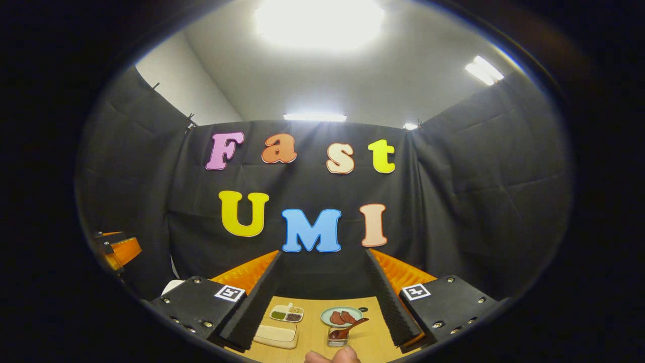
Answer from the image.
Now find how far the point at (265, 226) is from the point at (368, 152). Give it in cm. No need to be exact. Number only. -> 85
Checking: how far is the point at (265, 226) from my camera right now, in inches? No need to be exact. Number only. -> 34
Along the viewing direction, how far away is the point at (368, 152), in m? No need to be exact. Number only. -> 1.07
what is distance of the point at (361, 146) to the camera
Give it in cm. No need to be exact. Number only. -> 107
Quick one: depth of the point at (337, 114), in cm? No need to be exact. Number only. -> 264
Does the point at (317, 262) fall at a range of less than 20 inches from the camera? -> nope
